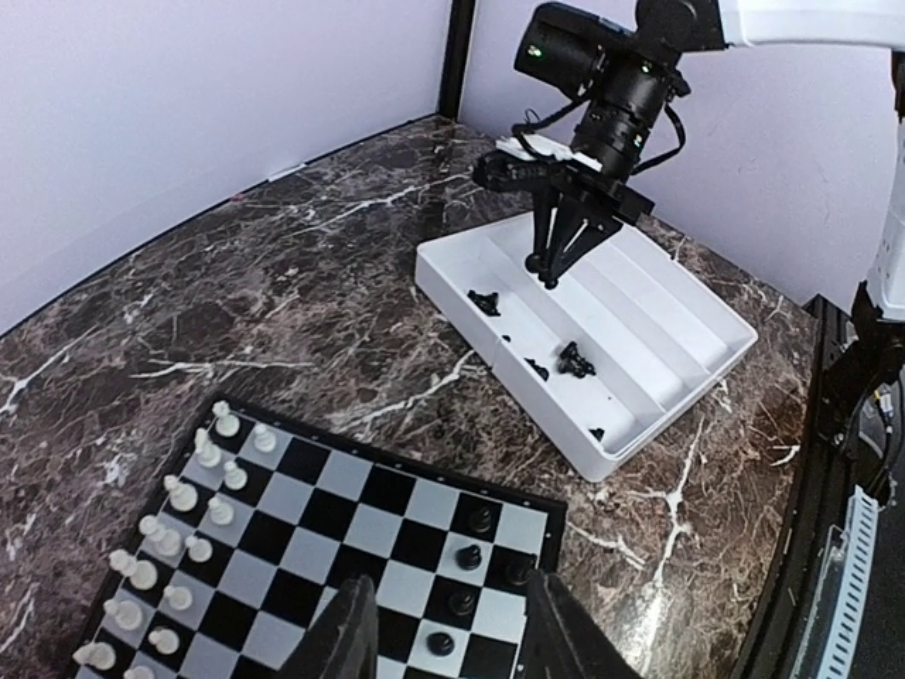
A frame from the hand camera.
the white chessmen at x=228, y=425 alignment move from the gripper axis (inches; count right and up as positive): [-6.3, -4.1]
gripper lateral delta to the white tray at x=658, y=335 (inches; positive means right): 8.3
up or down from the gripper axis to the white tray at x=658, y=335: down
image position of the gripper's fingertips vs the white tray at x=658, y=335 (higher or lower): lower
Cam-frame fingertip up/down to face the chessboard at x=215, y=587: down
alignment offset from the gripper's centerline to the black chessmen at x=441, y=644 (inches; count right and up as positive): [-0.1, -7.2]
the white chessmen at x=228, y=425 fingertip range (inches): 11.3
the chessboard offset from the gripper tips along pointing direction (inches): 4.3
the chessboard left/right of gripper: left
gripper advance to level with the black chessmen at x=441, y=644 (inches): 3.8
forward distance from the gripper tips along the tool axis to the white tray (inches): 13.9
